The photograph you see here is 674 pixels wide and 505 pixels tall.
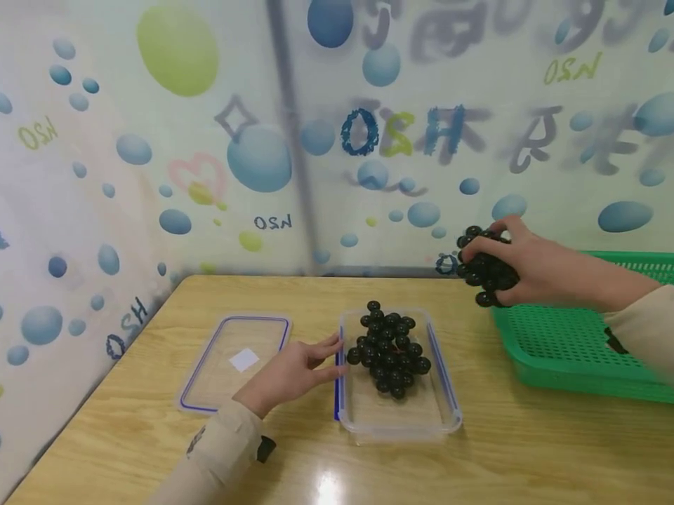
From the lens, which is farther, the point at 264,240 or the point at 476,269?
the point at 264,240

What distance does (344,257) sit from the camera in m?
0.732

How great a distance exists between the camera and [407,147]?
568 mm

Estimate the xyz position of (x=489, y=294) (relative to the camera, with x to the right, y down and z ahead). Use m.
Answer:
(0.183, 0.056, 0.417)

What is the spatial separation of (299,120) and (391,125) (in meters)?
0.151

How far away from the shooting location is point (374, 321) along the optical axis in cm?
52.2

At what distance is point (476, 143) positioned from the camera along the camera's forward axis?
55.3cm

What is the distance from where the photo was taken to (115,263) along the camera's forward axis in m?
0.583

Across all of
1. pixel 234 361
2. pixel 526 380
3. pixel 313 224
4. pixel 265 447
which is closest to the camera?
pixel 265 447

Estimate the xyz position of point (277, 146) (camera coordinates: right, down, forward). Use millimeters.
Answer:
(-103, -203, 567)

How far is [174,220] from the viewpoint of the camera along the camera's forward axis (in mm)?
686

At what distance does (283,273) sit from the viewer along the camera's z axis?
76.1 cm

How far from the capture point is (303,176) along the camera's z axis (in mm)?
603

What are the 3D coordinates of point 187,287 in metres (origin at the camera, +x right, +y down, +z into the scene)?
(-0.342, 0.088, 0.739)

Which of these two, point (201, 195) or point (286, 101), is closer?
point (286, 101)

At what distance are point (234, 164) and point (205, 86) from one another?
0.141 metres

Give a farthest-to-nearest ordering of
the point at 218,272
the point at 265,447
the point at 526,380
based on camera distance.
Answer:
the point at 218,272 → the point at 526,380 → the point at 265,447

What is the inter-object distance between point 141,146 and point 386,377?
1.969 ft

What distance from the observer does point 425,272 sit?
2.395 ft

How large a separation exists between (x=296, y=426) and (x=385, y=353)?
0.169 metres

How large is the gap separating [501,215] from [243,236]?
504 millimetres

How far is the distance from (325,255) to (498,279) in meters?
0.385
